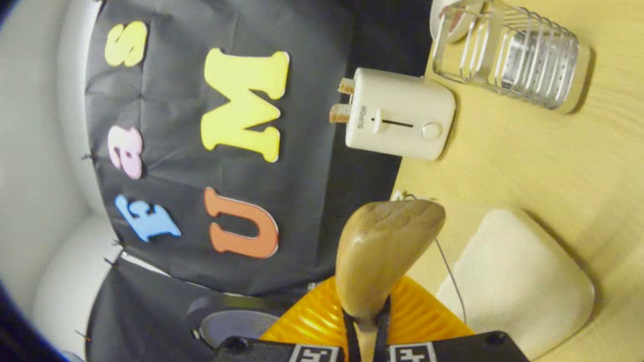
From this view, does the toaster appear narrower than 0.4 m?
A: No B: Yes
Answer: B
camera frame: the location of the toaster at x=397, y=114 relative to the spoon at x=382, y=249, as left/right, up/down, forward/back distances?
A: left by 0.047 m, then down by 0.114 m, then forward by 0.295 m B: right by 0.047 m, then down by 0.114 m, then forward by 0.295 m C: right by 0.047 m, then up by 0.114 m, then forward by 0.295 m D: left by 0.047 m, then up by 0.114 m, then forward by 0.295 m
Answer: C
